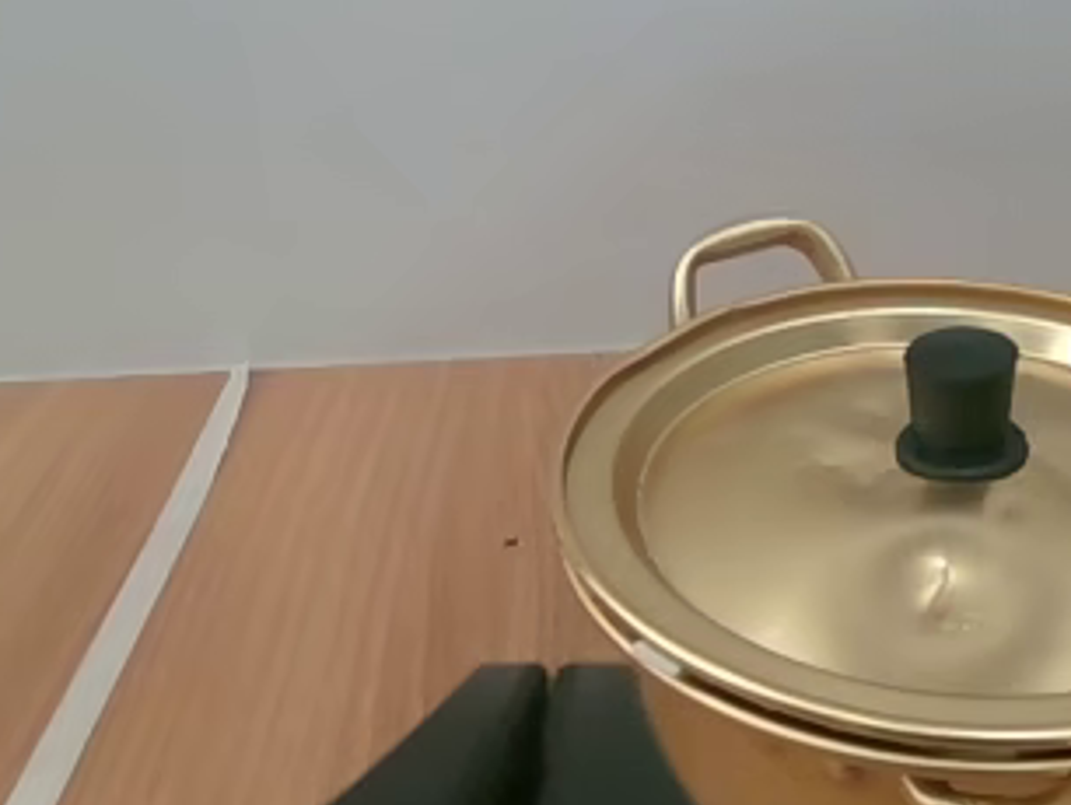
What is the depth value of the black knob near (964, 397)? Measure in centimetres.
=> 27.2 cm
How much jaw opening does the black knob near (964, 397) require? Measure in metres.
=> 0.020 m
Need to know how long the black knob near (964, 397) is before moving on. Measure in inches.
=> 1.3 in
